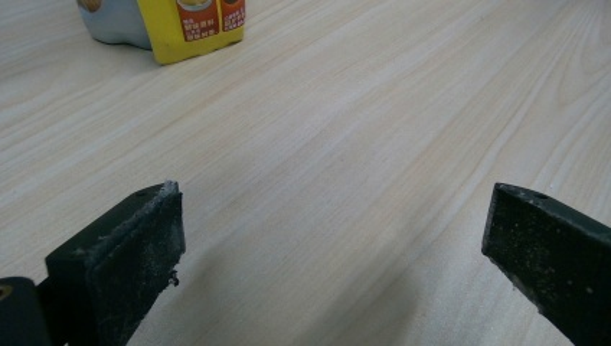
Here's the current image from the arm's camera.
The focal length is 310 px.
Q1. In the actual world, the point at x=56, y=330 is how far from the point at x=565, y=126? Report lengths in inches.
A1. Around 8.5 in.

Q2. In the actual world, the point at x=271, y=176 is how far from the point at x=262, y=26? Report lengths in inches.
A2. Around 3.7 in.

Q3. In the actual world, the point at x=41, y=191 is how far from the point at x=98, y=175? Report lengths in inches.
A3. Around 0.8 in.

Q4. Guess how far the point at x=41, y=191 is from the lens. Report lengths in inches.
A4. The depth is 4.5 in.

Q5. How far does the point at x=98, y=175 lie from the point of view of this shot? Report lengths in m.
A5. Maybe 0.120 m.

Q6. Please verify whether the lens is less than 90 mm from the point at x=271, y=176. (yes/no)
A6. No.

